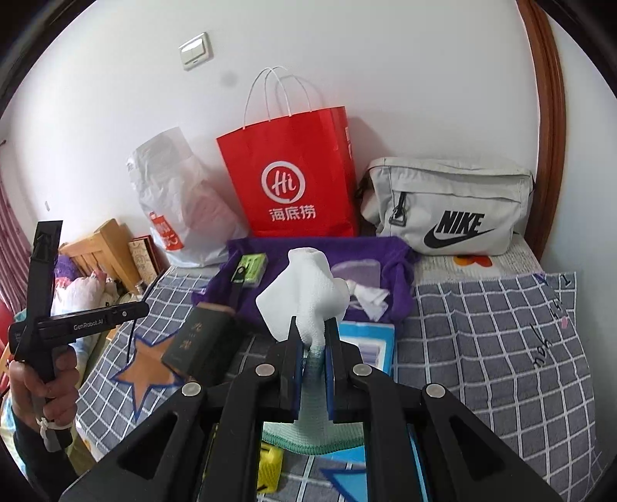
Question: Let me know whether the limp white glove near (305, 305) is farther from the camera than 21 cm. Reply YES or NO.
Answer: NO

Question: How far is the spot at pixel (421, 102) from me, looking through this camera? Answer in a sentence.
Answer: The spot at pixel (421, 102) lies at roughly 36.3 cm from the camera.

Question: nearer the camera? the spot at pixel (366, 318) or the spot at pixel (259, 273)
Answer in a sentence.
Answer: Of the spot at pixel (366, 318) and the spot at pixel (259, 273), the lower depth value goes to the spot at pixel (366, 318).

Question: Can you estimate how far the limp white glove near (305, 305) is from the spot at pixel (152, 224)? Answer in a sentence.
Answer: Measured point to point, the spot at pixel (152, 224) and the limp white glove near (305, 305) are 52.1 cm apart.

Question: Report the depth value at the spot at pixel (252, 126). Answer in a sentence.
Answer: The spot at pixel (252, 126) lies at roughly 35.9 cm from the camera.

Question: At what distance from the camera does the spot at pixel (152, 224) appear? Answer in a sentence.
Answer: The camera is separated from the spot at pixel (152, 224) by 46.2 cm.

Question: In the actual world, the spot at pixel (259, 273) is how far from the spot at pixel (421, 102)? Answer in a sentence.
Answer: The actual distance between the spot at pixel (259, 273) and the spot at pixel (421, 102) is close to 47.6 cm.

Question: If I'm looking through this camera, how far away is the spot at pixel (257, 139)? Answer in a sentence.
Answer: The distance from the camera to the spot at pixel (257, 139) comes out to 37.3 cm.

